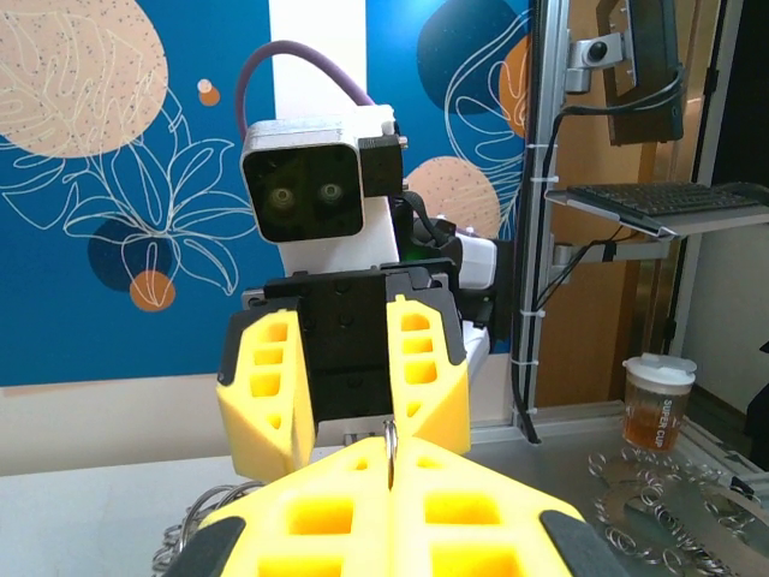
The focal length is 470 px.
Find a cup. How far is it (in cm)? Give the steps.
Pixel: (657, 387)
Endpoints: (649, 449), (661, 355)
Apparent size = sqrt((661 - 649)**2 + (449 - 355)**2) = 95 px
Physical size ~ 14.3 cm
Distance from the camera = focal length * physical size / apparent size = 470 * 14.3 / 95 = 70.7 cm
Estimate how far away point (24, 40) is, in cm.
57.2
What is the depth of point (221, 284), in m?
0.681
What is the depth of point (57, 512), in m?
0.607
